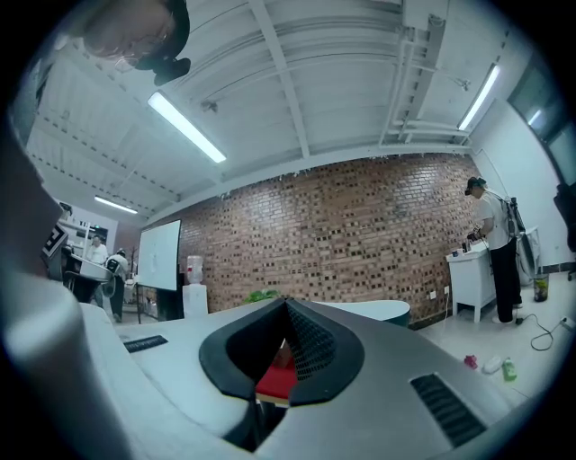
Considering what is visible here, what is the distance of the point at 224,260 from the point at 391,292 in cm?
282.0

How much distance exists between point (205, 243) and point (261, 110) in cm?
270.9

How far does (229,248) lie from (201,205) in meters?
1.482

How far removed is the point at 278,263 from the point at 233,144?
2.356 meters

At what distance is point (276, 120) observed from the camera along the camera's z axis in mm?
1942

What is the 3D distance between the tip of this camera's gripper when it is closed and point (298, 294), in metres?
2.039

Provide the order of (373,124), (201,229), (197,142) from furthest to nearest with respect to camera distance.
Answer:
(201,229) > (373,124) > (197,142)

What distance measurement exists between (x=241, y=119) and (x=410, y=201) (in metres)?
3.105

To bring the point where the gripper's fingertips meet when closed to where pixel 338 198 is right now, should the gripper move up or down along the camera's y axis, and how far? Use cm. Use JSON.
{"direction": "up", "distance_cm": 53.2}

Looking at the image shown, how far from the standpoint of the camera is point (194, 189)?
3.351m

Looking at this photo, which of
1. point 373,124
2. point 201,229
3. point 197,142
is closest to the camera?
point 197,142

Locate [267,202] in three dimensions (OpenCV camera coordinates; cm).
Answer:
(-32.9, -45.5, 245.3)

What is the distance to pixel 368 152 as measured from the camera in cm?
217.1

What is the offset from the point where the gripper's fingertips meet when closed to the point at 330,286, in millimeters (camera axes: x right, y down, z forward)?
(654, 795, 1702)

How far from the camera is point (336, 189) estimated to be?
2.162 metres

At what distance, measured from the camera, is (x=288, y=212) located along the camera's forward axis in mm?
2284

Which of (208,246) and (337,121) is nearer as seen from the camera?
(337,121)

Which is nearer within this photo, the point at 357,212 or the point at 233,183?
the point at 357,212

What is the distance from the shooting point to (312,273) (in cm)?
192.4

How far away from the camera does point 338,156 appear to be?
2318 mm

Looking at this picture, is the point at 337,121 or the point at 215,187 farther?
the point at 215,187

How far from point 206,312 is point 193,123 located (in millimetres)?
3097

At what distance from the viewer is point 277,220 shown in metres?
2.298

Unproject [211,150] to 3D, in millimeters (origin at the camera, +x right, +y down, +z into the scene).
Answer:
(-1153, -1207, 1808)

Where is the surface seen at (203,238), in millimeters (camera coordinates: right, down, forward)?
(-1774, 244, 2683)

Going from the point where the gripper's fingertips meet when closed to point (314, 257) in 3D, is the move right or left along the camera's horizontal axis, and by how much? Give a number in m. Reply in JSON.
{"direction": "right", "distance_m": 0.438}

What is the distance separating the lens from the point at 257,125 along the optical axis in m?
1.981
